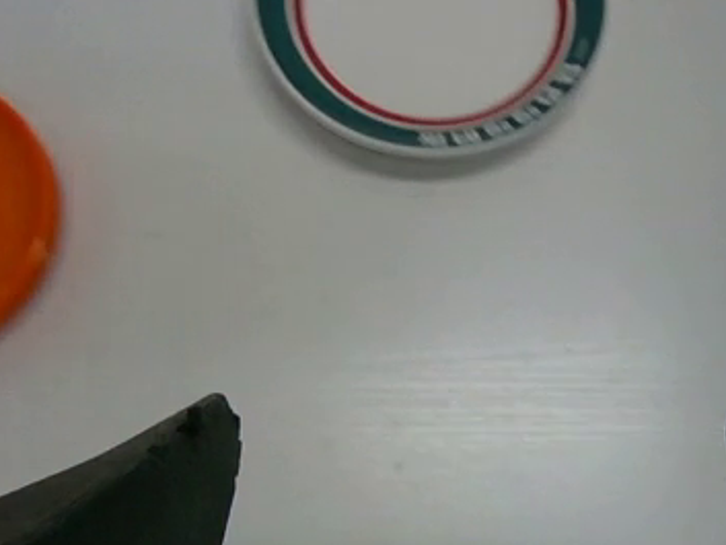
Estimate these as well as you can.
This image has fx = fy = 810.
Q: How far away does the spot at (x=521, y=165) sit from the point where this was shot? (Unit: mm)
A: 450 mm
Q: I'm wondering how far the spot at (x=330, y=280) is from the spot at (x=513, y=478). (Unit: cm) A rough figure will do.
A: 14 cm
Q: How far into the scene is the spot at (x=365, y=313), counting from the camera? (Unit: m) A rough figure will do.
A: 0.43 m
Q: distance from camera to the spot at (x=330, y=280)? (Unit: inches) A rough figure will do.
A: 17 in
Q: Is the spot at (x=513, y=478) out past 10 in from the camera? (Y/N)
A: Y
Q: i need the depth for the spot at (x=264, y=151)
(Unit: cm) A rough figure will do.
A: 46 cm
